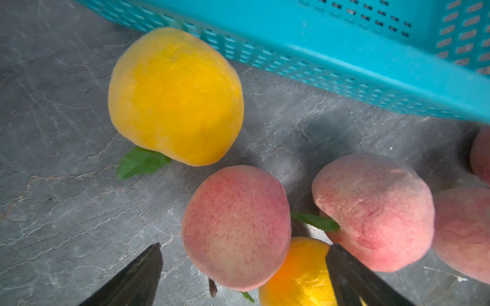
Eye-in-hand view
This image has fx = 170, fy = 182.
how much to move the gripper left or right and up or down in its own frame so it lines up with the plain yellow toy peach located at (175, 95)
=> left: 3.2 cm; up: 7.5 cm
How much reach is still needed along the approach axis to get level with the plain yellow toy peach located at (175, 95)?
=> 2.1 cm
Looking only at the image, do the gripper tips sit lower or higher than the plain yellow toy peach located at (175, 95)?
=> lower
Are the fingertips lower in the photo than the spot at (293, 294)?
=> no
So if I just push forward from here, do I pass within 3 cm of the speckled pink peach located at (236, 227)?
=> yes
